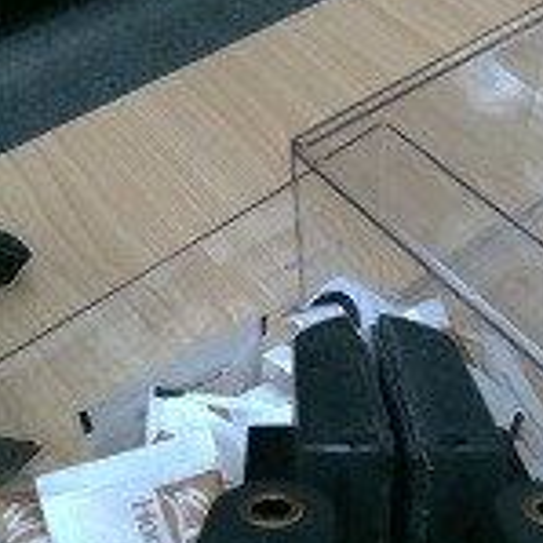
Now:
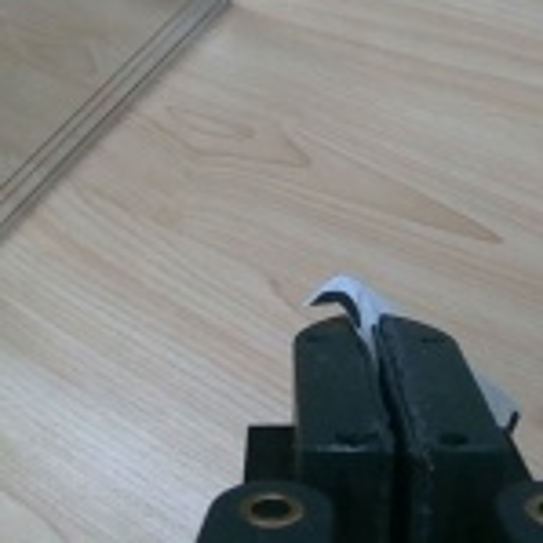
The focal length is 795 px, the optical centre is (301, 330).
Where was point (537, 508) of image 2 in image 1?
on the gripper
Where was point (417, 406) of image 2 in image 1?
on the gripper
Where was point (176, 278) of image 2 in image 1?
out of view
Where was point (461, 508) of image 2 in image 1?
on the gripper
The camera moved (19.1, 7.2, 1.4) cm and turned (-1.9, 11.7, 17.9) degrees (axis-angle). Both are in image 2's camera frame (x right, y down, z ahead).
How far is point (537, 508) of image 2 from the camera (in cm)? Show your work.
In image 1: it moves with the camera, so can't triangulate
Estimated depth ≈ 7.2 cm
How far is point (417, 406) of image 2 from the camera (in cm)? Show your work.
In image 1: it moves with the camera, so can't triangulate
Estimated depth ≈ 8.5 cm
